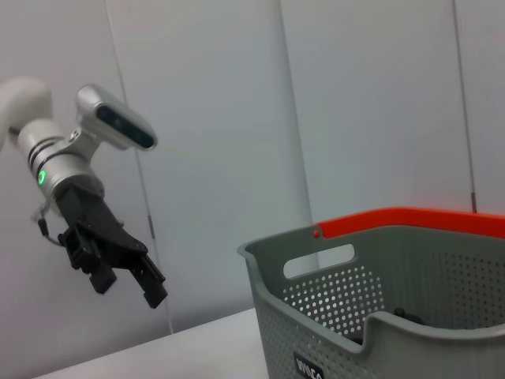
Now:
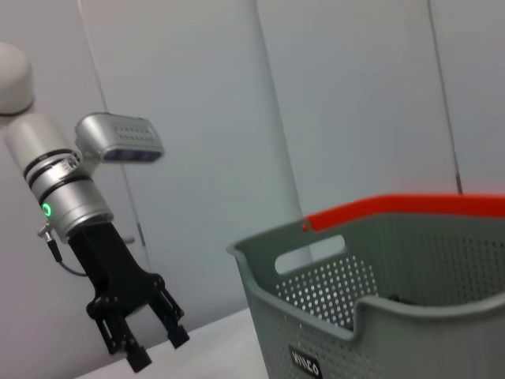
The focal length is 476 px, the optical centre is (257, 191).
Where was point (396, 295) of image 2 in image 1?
[402, 309]
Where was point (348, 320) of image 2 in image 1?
[352, 330]
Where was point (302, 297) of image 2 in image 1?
[308, 303]
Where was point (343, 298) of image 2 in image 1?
[349, 308]
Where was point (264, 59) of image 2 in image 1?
[286, 62]
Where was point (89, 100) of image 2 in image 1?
[110, 91]
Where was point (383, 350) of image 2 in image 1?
[390, 367]
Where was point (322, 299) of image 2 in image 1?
[327, 307]
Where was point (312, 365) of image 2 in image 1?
[316, 375]
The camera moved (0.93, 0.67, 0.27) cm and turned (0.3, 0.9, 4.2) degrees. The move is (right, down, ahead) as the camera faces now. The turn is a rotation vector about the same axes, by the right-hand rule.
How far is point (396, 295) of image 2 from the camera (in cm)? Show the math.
Match in image 1: (402, 309)
Lens distortion: small
Corrected for the turn = (402, 309) rotated by (-0.3, -0.9, -4.2) degrees = (402, 300)
Parallax in x = 402 − 396 = 6 px, too small to triangulate
Depth ≈ 65.0 cm
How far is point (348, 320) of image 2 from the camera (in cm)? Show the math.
Match in image 1: (352, 330)
Lens distortion: small
Corrected for the turn = (352, 330) rotated by (-0.3, -0.9, -4.2) degrees = (354, 325)
Parallax in x = 354 − 348 = 6 px, too small to triangulate
Depth ≈ 64.7 cm
